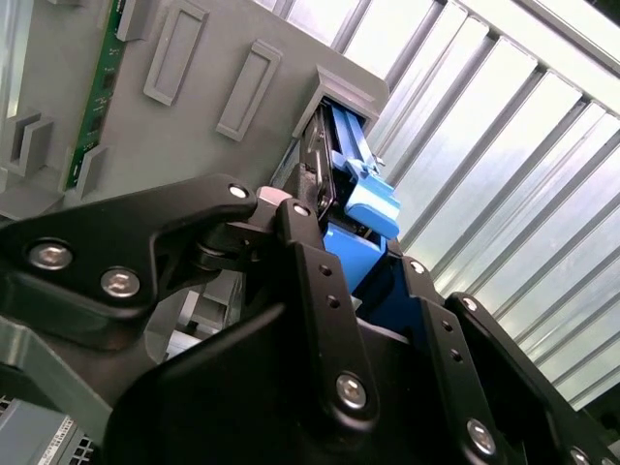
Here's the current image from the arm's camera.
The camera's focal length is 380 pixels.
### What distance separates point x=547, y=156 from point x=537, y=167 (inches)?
0.4 in

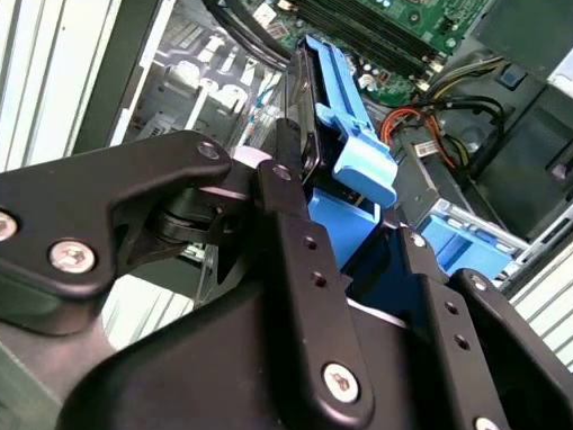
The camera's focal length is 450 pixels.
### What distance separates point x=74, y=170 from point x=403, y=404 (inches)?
2.8 in

